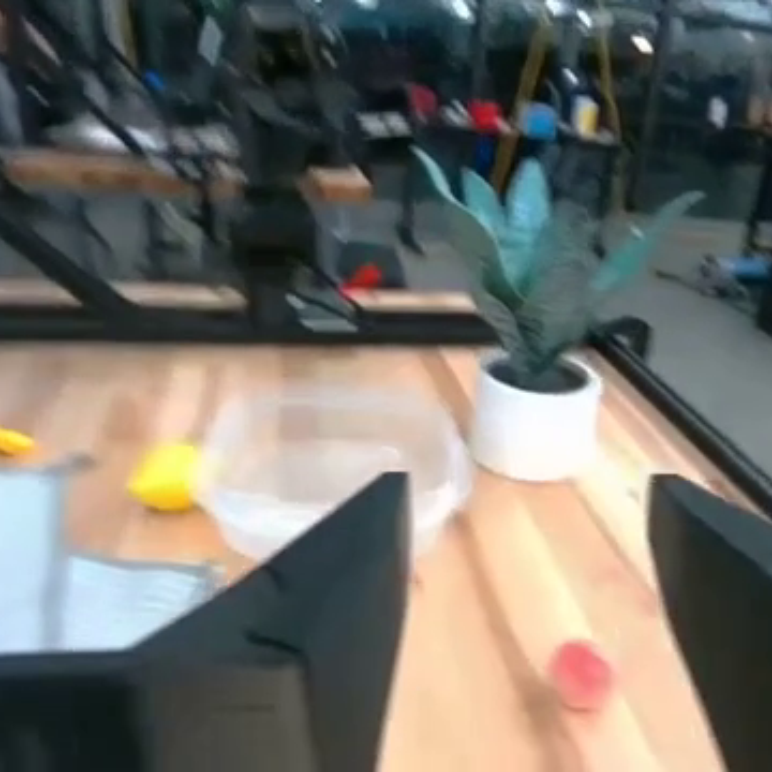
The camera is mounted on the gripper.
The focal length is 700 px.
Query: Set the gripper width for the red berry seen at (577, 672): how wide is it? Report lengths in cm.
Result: 3.0 centimetres
